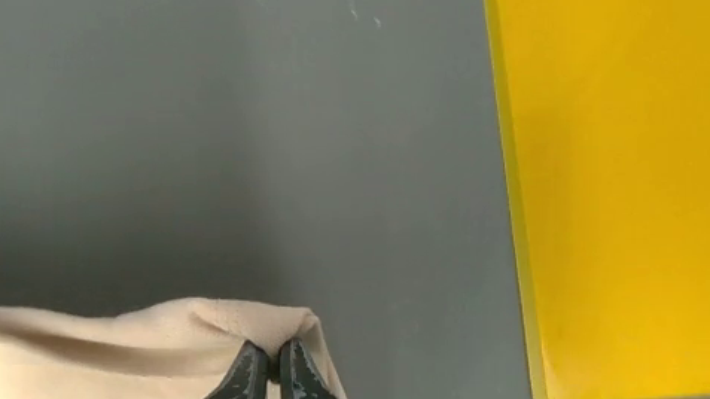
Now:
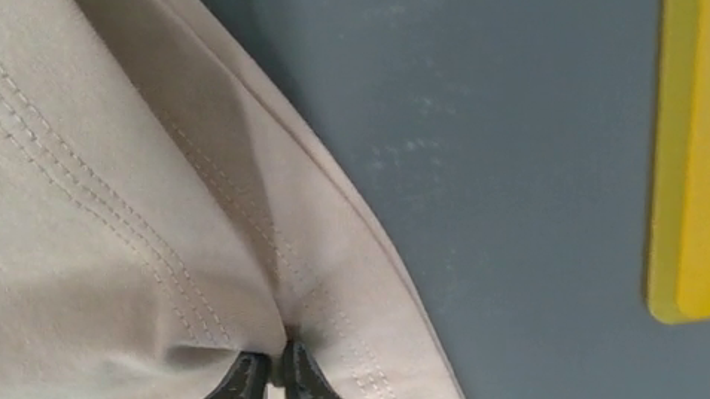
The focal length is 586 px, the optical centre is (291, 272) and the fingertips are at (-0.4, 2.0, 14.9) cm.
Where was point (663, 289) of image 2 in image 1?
[538, 385]
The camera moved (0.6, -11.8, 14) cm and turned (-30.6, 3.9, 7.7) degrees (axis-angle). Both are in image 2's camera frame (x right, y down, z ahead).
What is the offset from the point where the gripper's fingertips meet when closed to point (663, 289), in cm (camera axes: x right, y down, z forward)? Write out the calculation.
Same point in image 1: (538, 385)
Lens distortion: small
With the camera's turn undone = (538, 385) rotated by (30.6, -3.9, -7.7) degrees = (495, 31)
Parallax in y = 31 − 289 = -258 px
Pixels from centre = 31 − 272 = -241 px
Depth = (focal length × move down − pixels from centre × move ahead) ÷ parallax = (586 × (-11.8) − (-241) × 14) ÷ (-258) = (-6914.8 − (-3374)) ÷ (-258) = -3540.8 ÷ (-258) = 13.7 cm
Right of the camera = (x − centre x) × depth ÷ focal length = (663 − 291) × 13.7 ÷ 586 = 8.7 cm
Down from the camera = (y − centre y) × depth ÷ focal length = (289 − 272) × 13.7 ÷ 586 = 0.4 cm
From the fingertips = (right, down, depth) − fingertips = (8.7, 0.4, 13.7) − (-0.4, 2.0, 14.9) = (9.1, -1.6, -1.2) cm
Between the fingers? no
